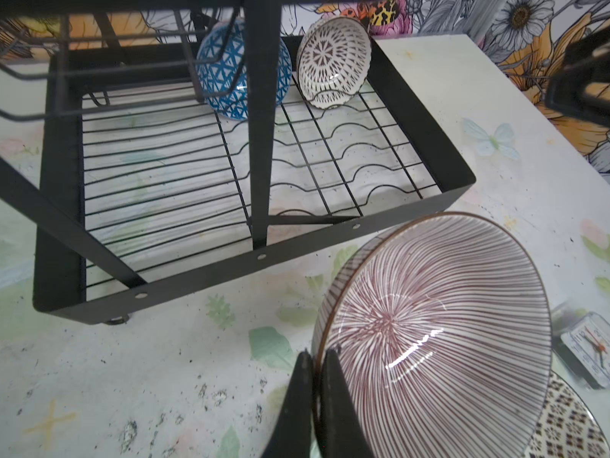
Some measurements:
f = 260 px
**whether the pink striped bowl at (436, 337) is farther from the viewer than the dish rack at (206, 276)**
No.

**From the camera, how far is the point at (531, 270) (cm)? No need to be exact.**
~12 cm.

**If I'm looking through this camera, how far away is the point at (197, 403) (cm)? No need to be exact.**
~23 cm.

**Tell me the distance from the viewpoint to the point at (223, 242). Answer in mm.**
~288 mm.

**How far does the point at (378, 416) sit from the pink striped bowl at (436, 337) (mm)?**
~49 mm.

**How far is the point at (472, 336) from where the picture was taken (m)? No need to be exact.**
~0.14 m.

